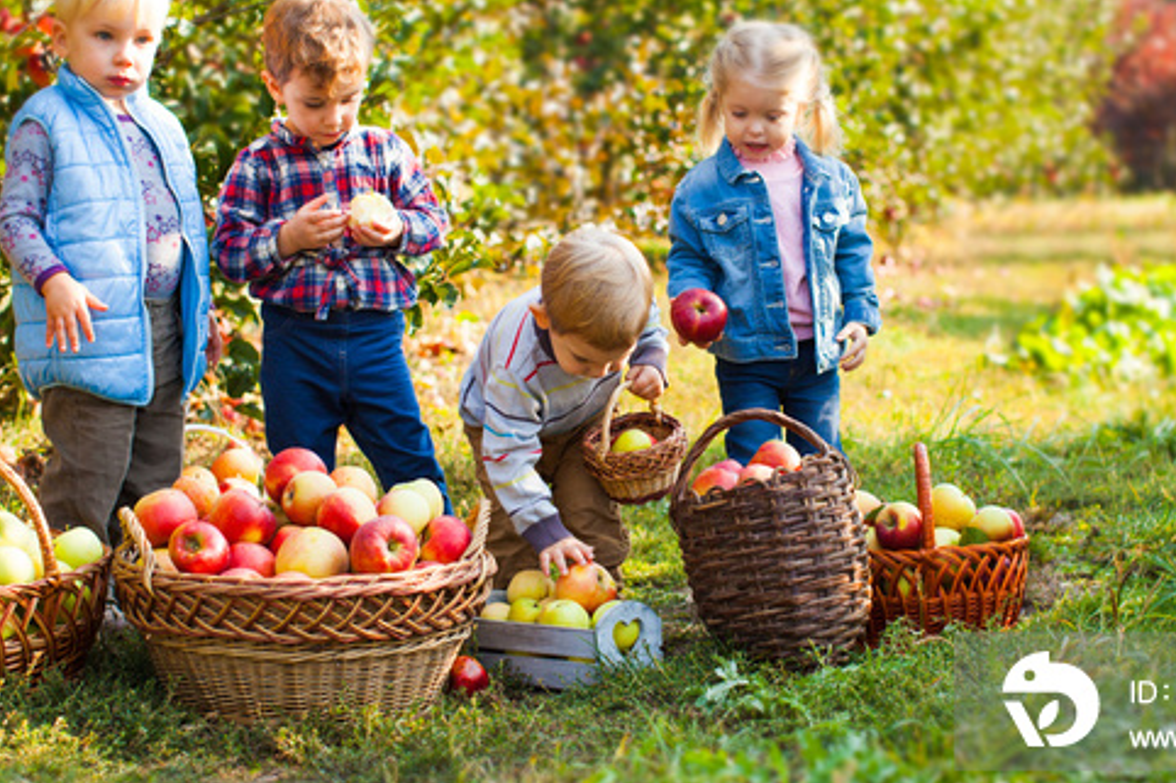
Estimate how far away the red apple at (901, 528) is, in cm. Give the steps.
Opposite edges: (872, 523), (923, 523)
Real size ≈ 12.0 cm
Size in pixels = 923 - 872 = 51 px
Focal length ≈ 1390 px
Distance from the camera = focal length · real size / size in pixels = 1390 · 12.0 / 51 = 327.1 cm
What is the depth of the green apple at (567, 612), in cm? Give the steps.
Opposite edges: (537, 614), (591, 621)
Real size ≈ 12.4 cm
Size in pixels = √((591 - 537)² + (621 - 614)²) = 54 px
Distance from the camera = focal length · real size / size in pixels = 1390 · 12.4 / 54 = 319.2 cm
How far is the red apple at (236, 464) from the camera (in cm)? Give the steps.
Opposite edges: (210, 465), (263, 465)
Real size ≈ 13.9 cm
Size in pixels = 263 - 210 = 53 px
Distance from the camera = focal length · real size / size in pixels = 1390 · 13.9 / 53 = 364.5 cm
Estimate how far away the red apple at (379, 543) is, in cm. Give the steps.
Opposite edges: (350, 544), (418, 544)
Real size ≈ 14.8 cm
Size in pixels = 418 - 350 = 68 px
Distance from the camera = focal length · real size / size in pixels = 1390 · 14.8 / 68 = 302.5 cm
